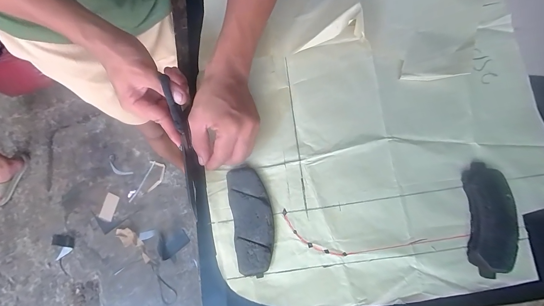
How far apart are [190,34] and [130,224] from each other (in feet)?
3.769

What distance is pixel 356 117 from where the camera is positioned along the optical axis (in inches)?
13.68

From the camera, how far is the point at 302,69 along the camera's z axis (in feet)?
1.197

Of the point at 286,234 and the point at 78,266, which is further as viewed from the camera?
the point at 78,266

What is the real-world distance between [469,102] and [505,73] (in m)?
0.087

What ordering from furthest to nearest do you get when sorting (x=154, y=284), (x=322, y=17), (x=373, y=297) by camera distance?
(x=154, y=284), (x=322, y=17), (x=373, y=297)

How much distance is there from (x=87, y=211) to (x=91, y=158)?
294mm

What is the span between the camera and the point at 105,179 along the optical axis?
1.268m

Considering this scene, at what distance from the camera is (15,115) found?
4.683 ft

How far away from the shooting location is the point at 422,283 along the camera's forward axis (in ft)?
0.991

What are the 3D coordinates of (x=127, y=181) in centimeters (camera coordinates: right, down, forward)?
(-78.8, 15.8, 126.1)

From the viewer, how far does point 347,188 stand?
33.2cm

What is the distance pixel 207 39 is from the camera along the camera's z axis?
395 millimetres

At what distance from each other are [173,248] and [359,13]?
126.0cm

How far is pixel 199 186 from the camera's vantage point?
0.329m

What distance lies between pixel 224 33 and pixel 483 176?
0.401m

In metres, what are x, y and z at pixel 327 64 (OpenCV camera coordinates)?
(0.088, -0.141, 0.367)

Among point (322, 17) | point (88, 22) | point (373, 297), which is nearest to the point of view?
point (88, 22)

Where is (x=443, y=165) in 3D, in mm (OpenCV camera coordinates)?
(243, 18, 328)

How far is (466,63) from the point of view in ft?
1.128

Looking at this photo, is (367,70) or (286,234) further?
(367,70)

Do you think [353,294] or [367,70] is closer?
[353,294]

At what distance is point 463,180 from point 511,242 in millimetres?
90
